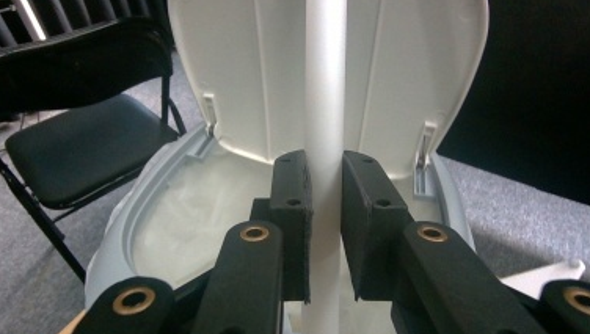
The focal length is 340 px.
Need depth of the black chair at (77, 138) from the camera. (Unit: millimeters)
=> That's 900 mm.
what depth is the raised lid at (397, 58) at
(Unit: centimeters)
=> That's 18.2 cm.
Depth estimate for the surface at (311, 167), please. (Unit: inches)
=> Around 4.3 in.
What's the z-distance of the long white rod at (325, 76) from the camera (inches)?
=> 3.9 in, roughly.
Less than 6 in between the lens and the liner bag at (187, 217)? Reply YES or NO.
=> NO
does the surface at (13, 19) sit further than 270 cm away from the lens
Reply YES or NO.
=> NO
